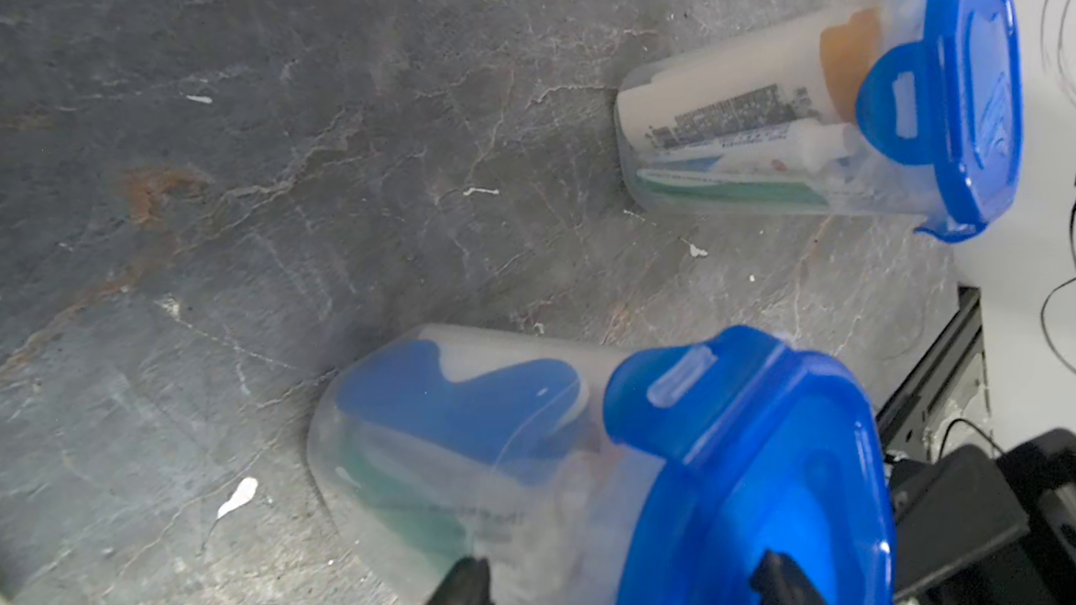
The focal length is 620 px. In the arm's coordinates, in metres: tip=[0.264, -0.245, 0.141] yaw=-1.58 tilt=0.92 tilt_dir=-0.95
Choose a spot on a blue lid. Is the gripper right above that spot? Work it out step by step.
Blue lid: pixel (746, 490)
Spot straight below the gripper: (621, 576)
Gap right in the picture ≈ 0.014 m
Gap up in the picture ≈ 0.012 m
Picture right, in the arm's axes = (cos(yaw), sin(yaw)) = (cos(-1.58), sin(-1.58)) = (-0.009, -1.000)
Picture up, in the arm's axes = (-sin(yaw), cos(yaw)) = (1.000, -0.009)
Move = gap right × picture right + gap up × picture up = 0.014 × (-0.009, -1.000) + 0.012 × (1.000, -0.009) = (0.012, -0.014) m
Target = tip + move = (0.264, -0.245) + (0.012, -0.014) = (0.276, -0.259) m
Distance to move = √(0.012² + (-0.014)²) = 0.018 m
Lined up (within 0.02 m)? 0.018 < 0.02, so yes
